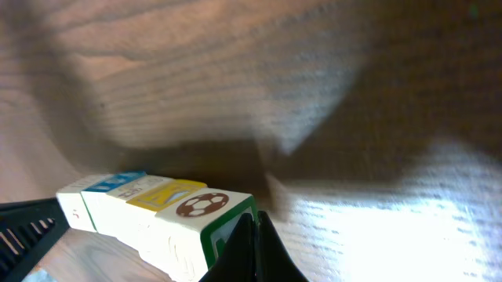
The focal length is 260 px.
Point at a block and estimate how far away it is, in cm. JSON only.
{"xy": [187, 233], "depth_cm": 8.8}
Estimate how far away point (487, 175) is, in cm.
6.6
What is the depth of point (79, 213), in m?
0.155
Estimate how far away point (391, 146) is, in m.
0.077
